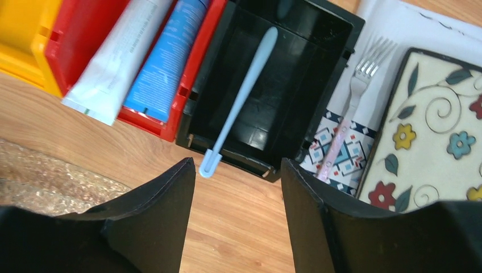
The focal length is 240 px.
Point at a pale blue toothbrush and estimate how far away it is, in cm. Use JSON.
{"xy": [241, 100], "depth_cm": 25.8}
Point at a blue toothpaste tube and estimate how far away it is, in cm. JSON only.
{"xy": [165, 60], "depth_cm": 23.9}
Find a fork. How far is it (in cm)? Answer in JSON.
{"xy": [352, 108], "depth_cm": 29.8}
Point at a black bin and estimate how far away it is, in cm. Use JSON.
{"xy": [295, 51], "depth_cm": 29.0}
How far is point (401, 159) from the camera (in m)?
0.306
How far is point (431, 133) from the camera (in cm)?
30.6
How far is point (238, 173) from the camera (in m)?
0.305
